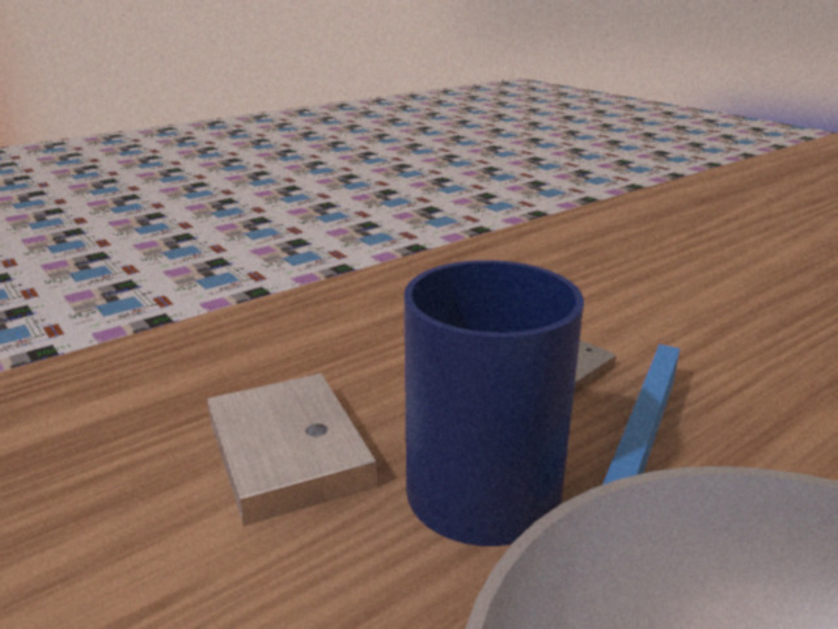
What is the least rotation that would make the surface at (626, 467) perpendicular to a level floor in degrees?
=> 90 deg
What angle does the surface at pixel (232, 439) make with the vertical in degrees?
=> 90 deg
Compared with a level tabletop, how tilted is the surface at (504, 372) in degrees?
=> 90 deg
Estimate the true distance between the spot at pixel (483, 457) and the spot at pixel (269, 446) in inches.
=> 4.3in
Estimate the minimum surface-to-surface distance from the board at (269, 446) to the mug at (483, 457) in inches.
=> 0.5in
